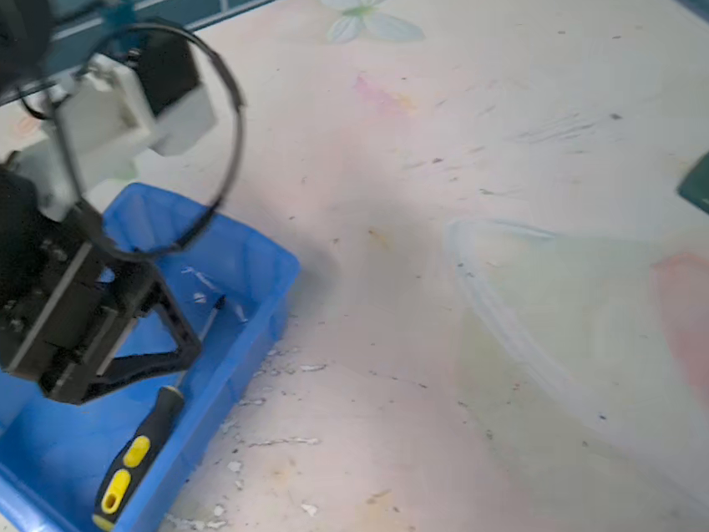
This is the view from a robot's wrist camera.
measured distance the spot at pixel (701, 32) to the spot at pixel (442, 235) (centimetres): 30.1
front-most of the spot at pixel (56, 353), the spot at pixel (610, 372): spot at pixel (56, 353)
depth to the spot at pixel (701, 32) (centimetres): 57.4
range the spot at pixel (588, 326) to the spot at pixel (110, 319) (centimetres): 30.4
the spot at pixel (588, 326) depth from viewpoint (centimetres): 40.7
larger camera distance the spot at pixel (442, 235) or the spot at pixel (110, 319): spot at pixel (442, 235)
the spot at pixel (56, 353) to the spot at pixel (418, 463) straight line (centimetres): 21.8
